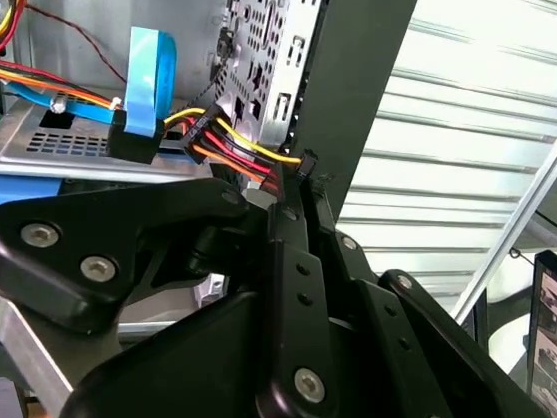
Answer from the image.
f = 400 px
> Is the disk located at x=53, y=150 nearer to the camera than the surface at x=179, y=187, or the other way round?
surface at x=179, y=187
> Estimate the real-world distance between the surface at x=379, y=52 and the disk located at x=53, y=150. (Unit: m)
0.155
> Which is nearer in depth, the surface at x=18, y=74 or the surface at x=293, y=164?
surface at x=293, y=164
